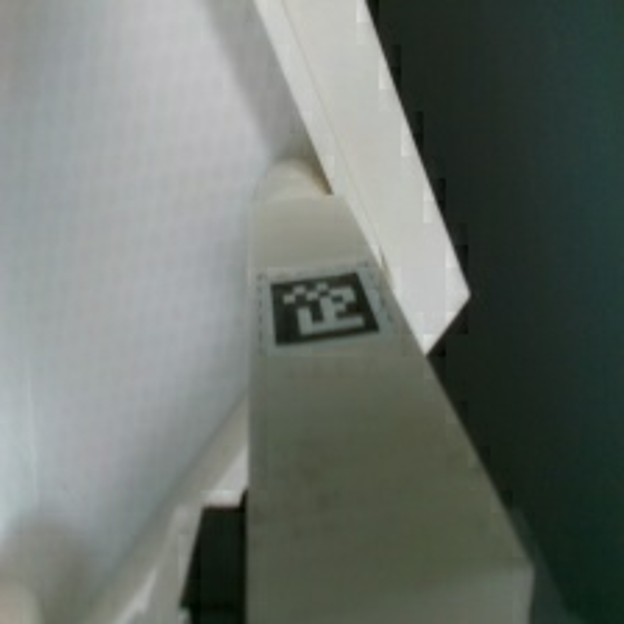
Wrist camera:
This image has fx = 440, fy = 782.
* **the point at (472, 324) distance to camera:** 198 mm
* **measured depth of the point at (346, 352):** 89 mm
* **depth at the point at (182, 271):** 175 mm
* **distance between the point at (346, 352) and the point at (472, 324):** 126 mm
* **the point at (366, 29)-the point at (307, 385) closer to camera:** the point at (307, 385)
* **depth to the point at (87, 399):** 181 mm
